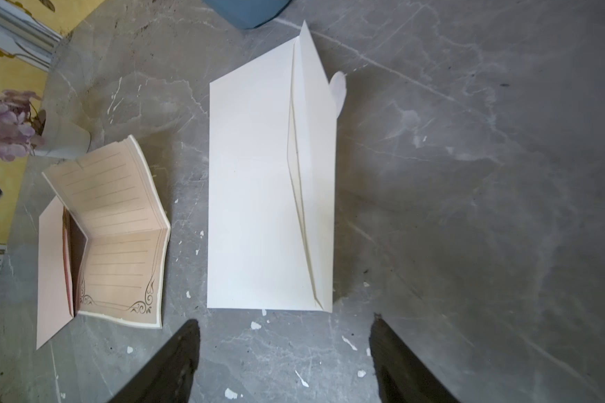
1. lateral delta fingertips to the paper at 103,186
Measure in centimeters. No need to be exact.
Maybe 21 cm left.
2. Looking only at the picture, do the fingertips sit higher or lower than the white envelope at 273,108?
The fingertips are lower in the picture.
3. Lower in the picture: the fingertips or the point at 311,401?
The point at 311,401 is lower in the picture.
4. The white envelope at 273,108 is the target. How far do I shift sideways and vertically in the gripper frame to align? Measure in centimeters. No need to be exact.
The gripper should go 1 cm left and 6 cm up.
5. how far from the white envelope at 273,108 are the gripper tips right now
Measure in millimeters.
The white envelope at 273,108 is 180 mm away.
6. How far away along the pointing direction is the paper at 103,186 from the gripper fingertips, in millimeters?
Estimated 190 mm.
